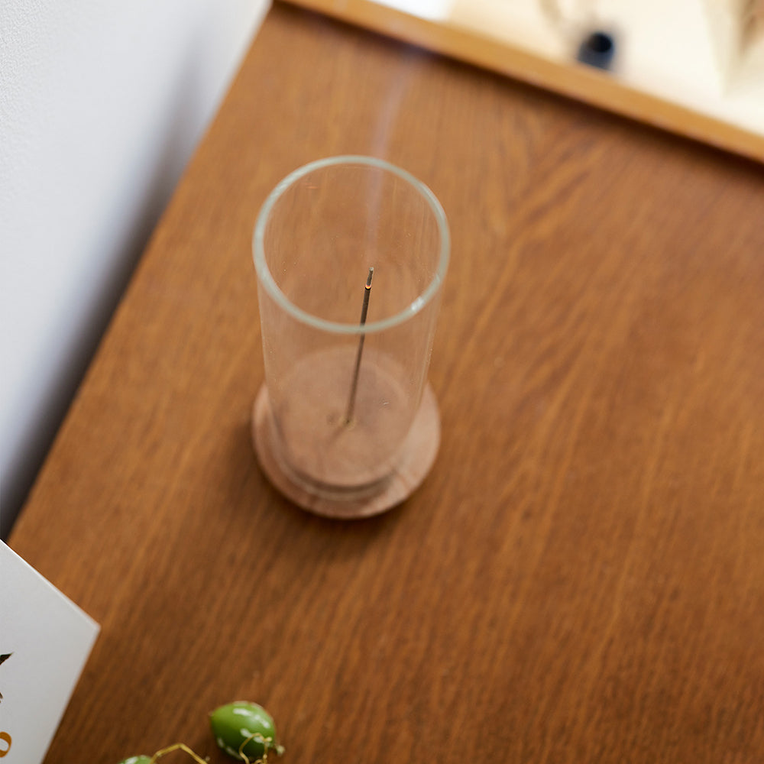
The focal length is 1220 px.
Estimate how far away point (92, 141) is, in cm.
57.5
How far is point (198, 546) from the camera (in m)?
0.572
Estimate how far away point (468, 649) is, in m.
0.557
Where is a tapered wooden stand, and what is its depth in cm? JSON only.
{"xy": [388, 488], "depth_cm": 58.0}
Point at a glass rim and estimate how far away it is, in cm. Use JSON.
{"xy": [335, 324], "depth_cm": 46.7}
